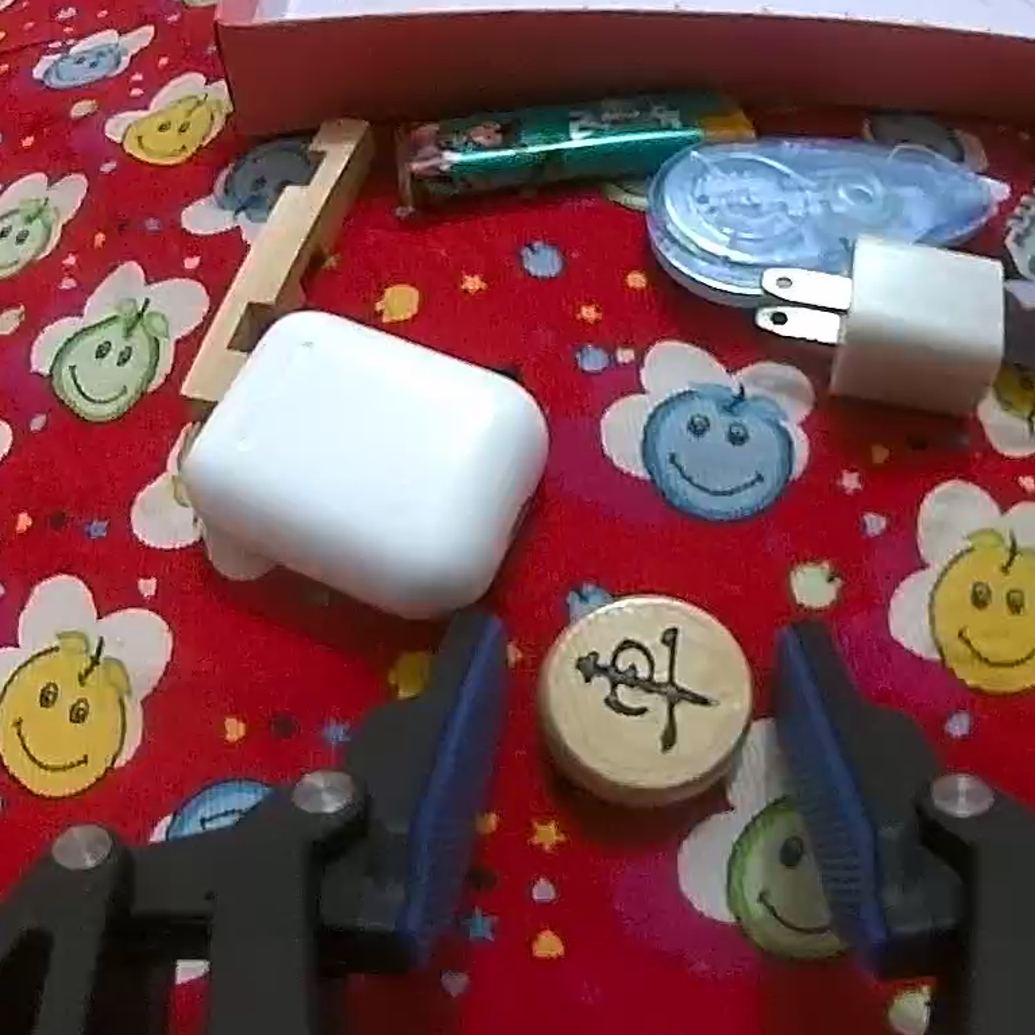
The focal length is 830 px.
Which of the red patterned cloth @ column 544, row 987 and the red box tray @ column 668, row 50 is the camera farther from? red box tray
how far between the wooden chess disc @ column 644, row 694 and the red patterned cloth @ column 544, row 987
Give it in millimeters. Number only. 46
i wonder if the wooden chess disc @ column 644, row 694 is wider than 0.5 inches Yes.
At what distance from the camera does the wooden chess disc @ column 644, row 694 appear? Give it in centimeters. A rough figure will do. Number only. 11
